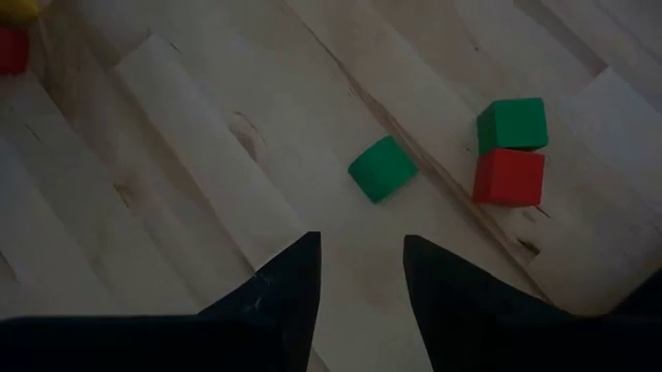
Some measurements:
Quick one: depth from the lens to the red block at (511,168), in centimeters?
19.7
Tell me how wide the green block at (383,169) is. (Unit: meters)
0.036
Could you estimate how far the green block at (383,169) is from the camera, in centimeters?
21.5
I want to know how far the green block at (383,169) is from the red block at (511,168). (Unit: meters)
0.075
